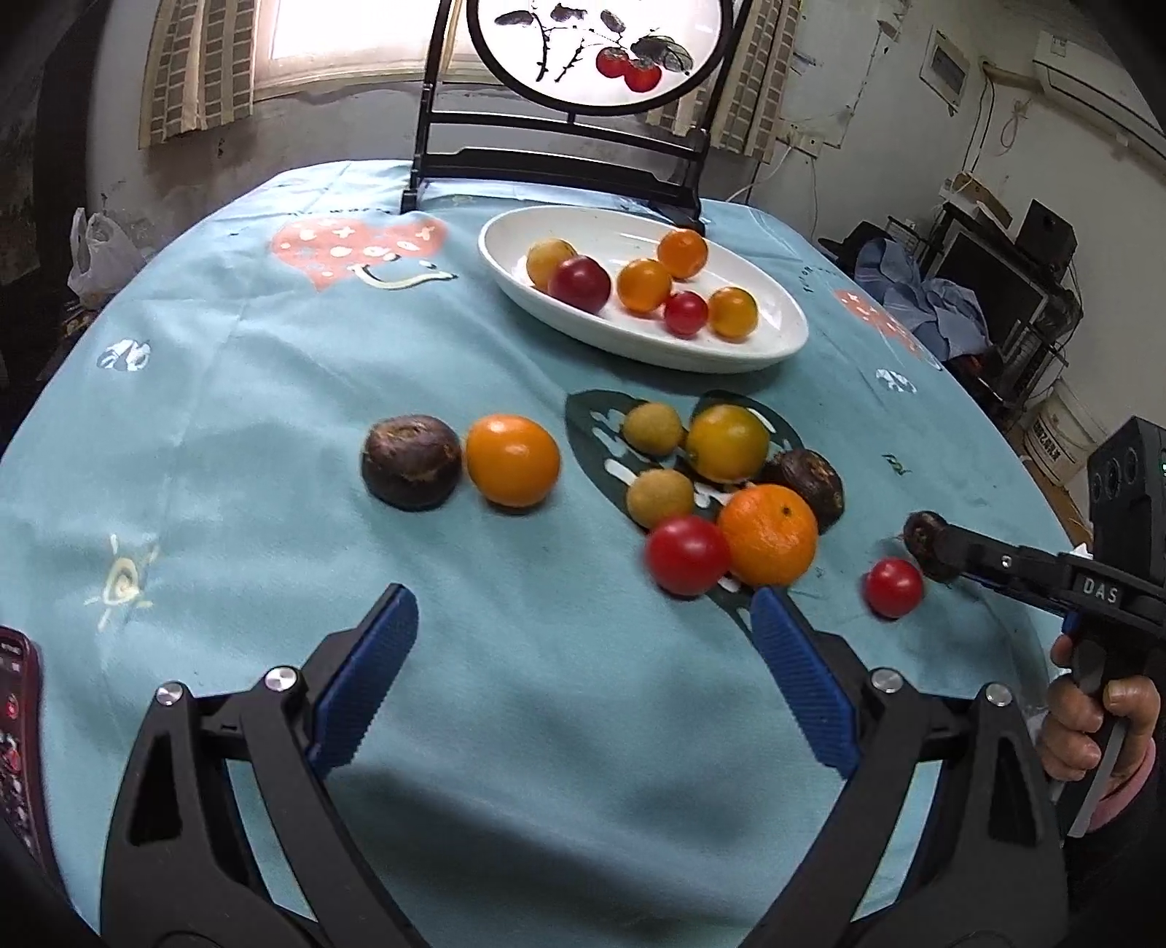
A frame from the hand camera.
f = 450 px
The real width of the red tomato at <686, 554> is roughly 3.0 centimeters.
